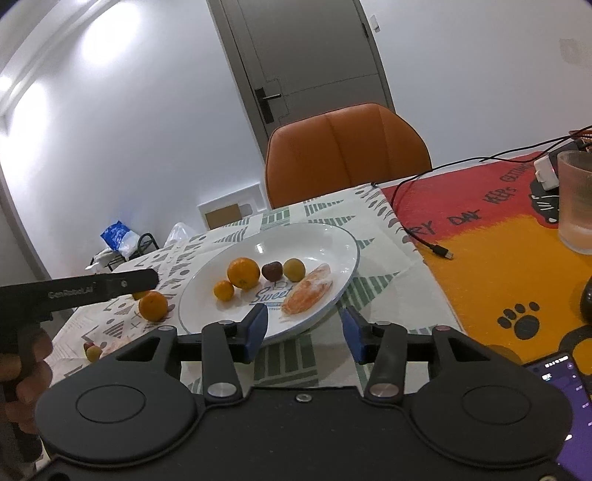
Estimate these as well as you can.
Where along the depth axis is point (x=163, y=113), counting from the camera? (in feet)
Maybe 4.9 ft.

Find a plum. Give the pixel, then the depth in feet. Don't guess: give 'none' if it isn't shown.
(x=272, y=271), 1.0 ft

